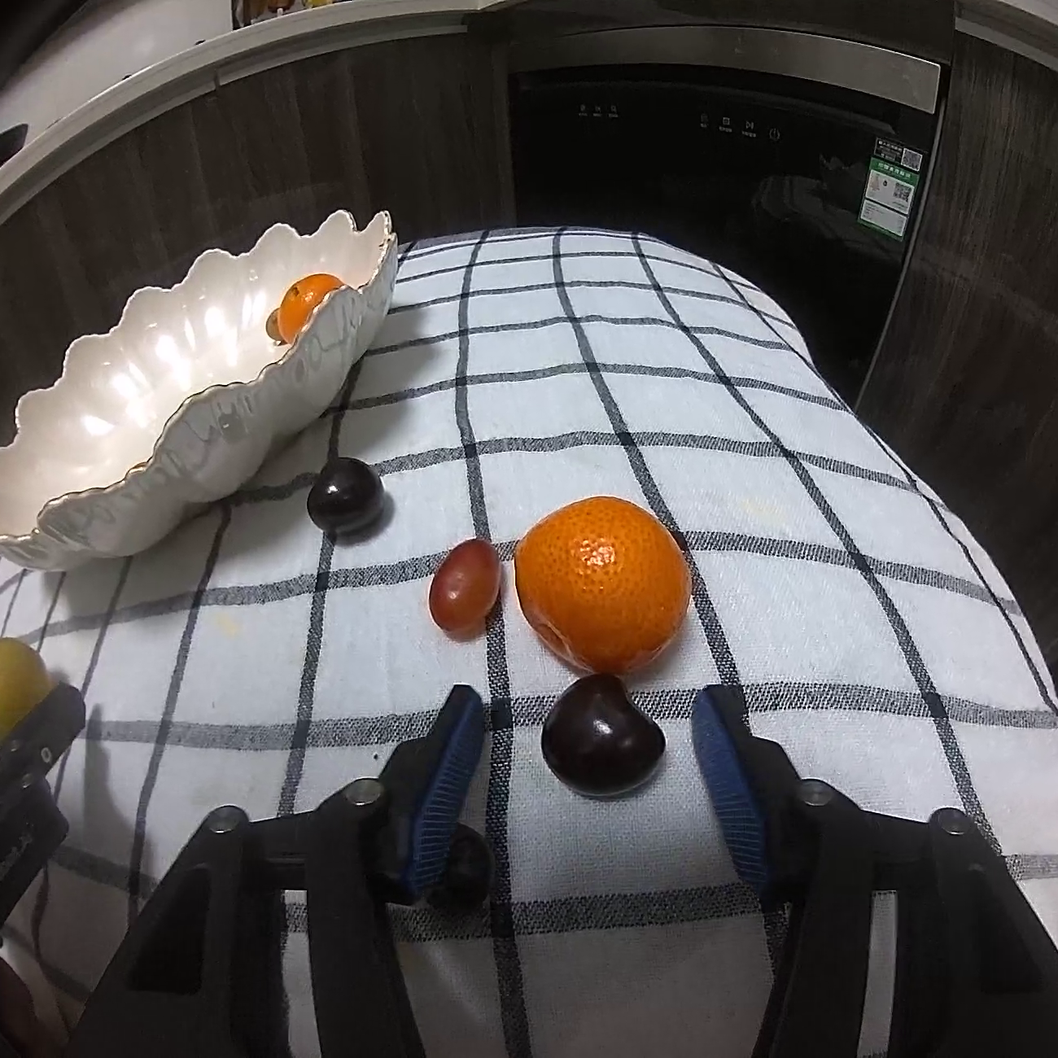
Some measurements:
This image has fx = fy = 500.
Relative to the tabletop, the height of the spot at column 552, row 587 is 30 mm.
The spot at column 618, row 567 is 35 mm above the tabletop.
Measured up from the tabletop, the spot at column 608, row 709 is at 20 mm.
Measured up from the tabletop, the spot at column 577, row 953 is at 0 mm.
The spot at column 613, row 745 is 18 mm above the tabletop.
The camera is 123 mm above the tabletop.
